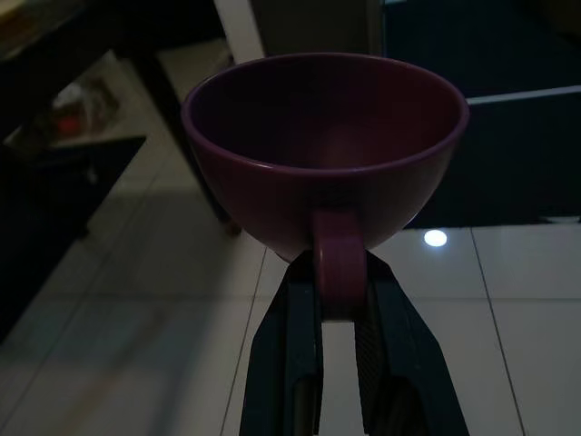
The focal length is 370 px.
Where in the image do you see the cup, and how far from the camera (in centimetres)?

(325, 149), 18 cm

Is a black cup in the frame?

Nope

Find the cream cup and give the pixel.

I can't answer that: there isn't a cream cup in the photo.

